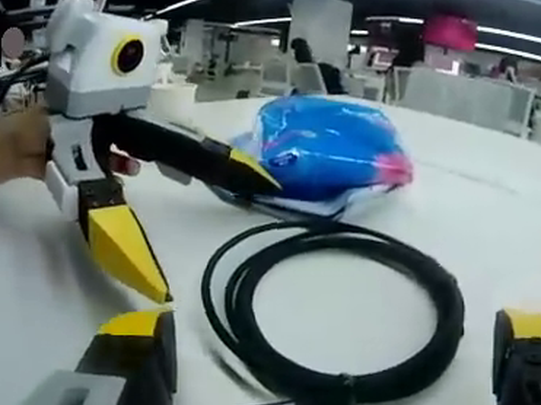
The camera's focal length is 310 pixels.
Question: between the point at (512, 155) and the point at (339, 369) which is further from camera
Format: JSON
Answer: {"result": "point at (512, 155)"}

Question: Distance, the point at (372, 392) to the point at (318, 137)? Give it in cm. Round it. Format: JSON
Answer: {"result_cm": 20}

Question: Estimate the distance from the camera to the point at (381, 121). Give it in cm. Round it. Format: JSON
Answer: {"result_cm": 27}

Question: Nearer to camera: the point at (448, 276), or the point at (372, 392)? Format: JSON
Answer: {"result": "point at (372, 392)"}

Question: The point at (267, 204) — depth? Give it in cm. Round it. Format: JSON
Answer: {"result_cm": 25}

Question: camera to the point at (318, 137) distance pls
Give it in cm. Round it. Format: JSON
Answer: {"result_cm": 26}

